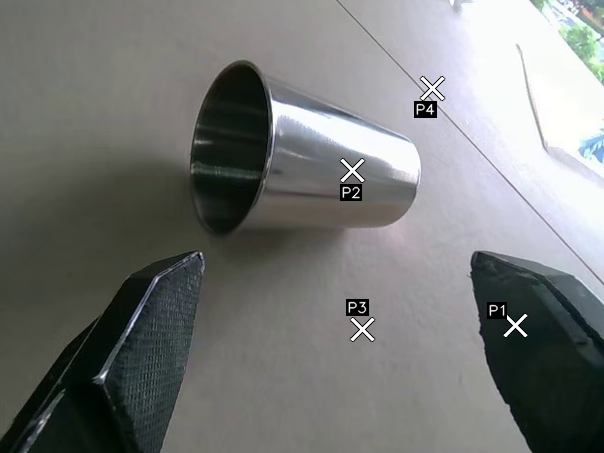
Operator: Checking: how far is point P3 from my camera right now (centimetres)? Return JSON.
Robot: {"result_cm": 16.2}
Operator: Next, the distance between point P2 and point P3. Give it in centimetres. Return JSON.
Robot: {"result_cm": 6.8}
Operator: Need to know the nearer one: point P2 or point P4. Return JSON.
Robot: {"result": "point P2"}
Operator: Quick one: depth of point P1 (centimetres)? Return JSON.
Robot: {"result_cm": 7.9}
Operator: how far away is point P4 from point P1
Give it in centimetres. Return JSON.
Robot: {"result_cm": 26.5}
